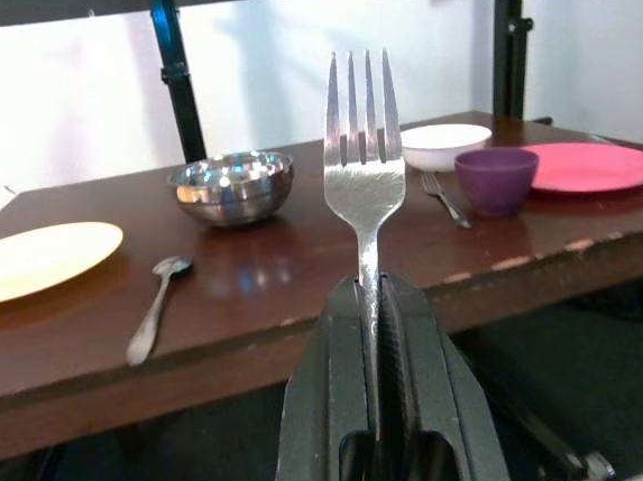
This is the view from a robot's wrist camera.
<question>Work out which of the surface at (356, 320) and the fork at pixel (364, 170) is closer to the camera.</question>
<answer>The surface at (356, 320).</answer>
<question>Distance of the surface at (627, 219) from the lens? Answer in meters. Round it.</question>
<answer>0.44 m.</answer>
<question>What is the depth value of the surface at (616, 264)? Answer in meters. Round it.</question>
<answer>0.44 m.</answer>
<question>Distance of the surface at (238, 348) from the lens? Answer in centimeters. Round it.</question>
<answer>36 cm.</answer>
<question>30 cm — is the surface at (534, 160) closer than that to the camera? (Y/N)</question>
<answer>N.</answer>
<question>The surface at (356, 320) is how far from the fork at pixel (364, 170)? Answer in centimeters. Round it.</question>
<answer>5 cm.</answer>
